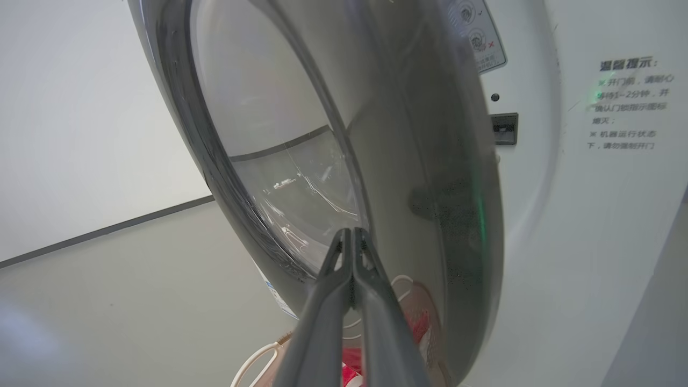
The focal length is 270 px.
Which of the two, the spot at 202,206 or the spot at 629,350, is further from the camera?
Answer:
The spot at 202,206.
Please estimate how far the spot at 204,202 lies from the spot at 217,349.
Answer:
107.7 centimetres.
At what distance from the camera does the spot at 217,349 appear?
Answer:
60.7 centimetres.
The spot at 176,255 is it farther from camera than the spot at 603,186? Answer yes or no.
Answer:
Yes.
